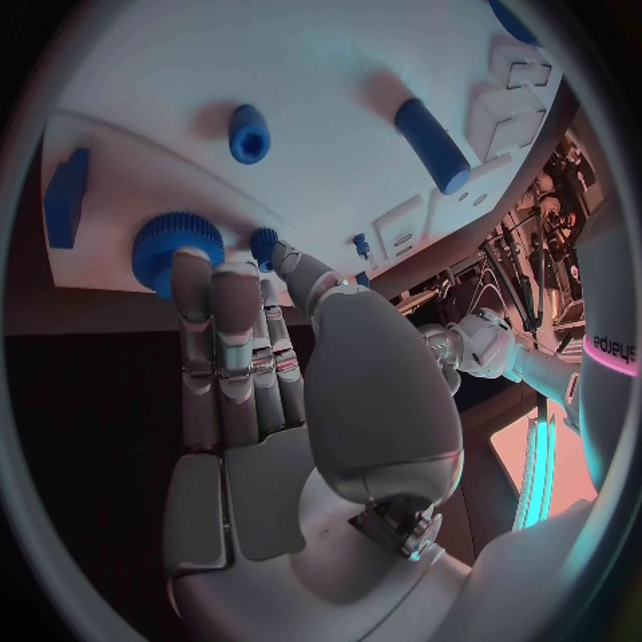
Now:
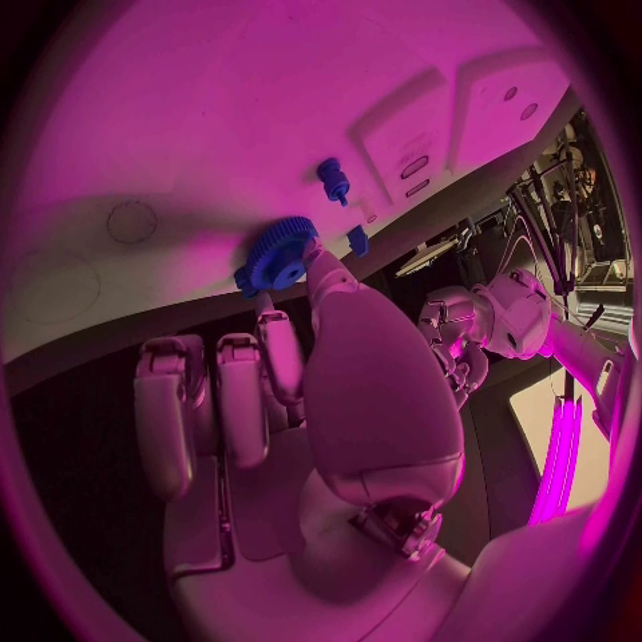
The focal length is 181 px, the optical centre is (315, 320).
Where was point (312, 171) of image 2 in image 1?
[350, 239]
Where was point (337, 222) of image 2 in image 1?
[352, 268]
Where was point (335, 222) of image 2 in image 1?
[350, 268]
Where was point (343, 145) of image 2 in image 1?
[368, 228]
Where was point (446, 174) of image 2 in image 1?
[422, 242]
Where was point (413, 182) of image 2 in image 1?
[401, 247]
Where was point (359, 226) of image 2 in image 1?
[363, 272]
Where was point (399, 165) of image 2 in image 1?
[394, 239]
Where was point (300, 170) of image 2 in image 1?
[342, 237]
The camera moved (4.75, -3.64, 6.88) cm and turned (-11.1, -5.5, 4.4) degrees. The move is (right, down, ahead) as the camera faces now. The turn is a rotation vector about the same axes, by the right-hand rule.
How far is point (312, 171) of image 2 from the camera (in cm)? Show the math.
Same point in image 1: (350, 239)
Lens distortion: too large to triangulate
Depth by eye ≈ 8.7 cm
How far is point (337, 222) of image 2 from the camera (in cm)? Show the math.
Same point in image 1: (352, 268)
Lens distortion: too large to triangulate
Depth by eye ≈ 15.7 cm
